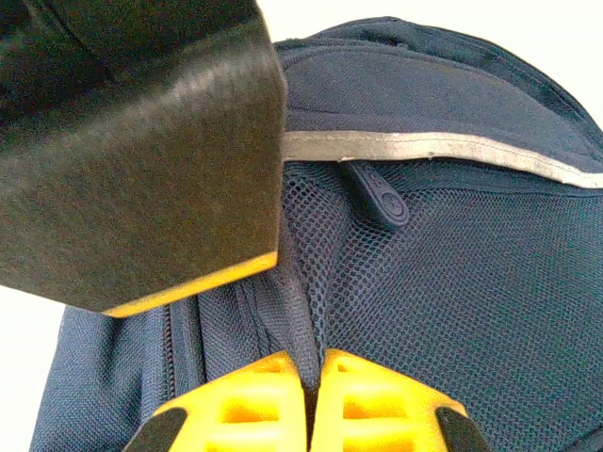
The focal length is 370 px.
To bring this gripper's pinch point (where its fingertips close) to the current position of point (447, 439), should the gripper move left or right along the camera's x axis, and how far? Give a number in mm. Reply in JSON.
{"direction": "right", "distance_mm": 21}

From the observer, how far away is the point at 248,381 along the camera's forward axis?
2.86 inches

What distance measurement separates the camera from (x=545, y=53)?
361mm

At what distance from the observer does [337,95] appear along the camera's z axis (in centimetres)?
11.4

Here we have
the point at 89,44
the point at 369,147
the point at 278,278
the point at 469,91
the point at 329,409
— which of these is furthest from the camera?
the point at 469,91

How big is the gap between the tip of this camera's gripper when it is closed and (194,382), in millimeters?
34

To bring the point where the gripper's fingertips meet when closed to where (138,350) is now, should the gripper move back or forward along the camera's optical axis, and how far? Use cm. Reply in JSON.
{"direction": "forward", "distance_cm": 2.6}

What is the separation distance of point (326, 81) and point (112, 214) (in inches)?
3.29

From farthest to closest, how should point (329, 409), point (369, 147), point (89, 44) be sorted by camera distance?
point (369, 147)
point (329, 409)
point (89, 44)

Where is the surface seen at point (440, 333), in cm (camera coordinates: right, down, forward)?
(4.5, 3.4, 11.9)

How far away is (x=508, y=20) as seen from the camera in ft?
1.23

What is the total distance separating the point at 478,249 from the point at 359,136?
0.219 ft

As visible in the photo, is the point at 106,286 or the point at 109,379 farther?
the point at 109,379

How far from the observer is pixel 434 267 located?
12.7cm

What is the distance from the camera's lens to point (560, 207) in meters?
0.17

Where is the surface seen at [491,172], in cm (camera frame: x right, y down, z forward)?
(7.9, -2.4, 15.3)

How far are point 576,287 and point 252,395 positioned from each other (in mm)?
154

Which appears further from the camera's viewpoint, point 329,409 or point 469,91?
point 469,91

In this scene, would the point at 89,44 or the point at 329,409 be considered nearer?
the point at 89,44

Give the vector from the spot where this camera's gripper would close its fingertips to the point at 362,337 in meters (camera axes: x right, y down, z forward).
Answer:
(0.017, -0.004, 0.013)

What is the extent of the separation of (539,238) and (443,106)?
2.86 inches

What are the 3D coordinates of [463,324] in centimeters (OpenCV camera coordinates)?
(5.4, 3.2, 12.4)

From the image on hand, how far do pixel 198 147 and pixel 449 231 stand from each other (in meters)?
0.11

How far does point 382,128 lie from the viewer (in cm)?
11.8

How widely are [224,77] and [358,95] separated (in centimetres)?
8.4

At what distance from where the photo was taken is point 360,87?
121 millimetres

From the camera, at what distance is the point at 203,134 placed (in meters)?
0.04
